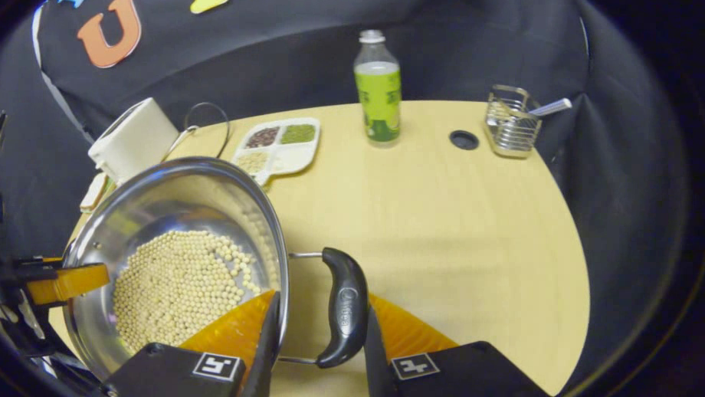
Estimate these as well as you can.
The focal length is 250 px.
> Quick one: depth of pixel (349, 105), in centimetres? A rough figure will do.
51 cm
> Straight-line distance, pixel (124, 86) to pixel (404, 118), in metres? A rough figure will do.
0.86 m
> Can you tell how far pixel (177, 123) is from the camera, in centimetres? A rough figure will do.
62 cm
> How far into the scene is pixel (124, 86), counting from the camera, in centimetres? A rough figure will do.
45 cm
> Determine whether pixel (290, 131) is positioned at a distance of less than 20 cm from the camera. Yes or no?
no
